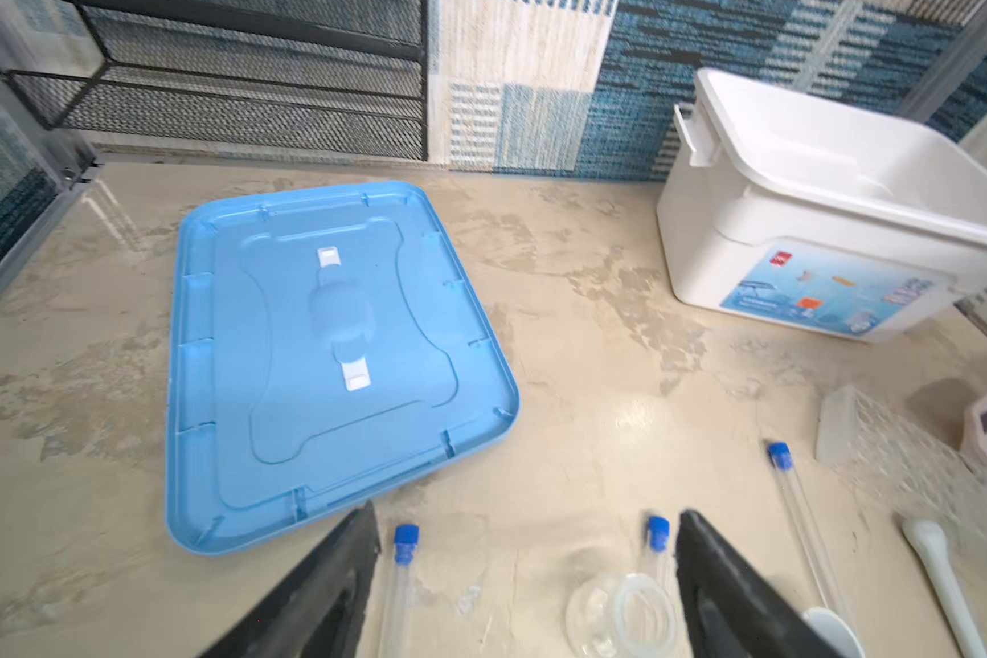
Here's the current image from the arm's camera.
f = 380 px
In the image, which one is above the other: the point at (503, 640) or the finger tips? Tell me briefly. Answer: In the image, the finger tips are above the point at (503, 640).
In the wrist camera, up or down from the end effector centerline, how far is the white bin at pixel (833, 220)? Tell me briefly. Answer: Moving 0.5cm up aligns it.
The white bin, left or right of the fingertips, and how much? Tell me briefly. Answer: From here, 27.8cm right.
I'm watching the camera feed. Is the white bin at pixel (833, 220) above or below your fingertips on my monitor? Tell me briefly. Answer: The white bin at pixel (833, 220) appears above the fingertips in the photo.
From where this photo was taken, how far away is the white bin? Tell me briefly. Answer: The white bin sits about 33.9cm away.
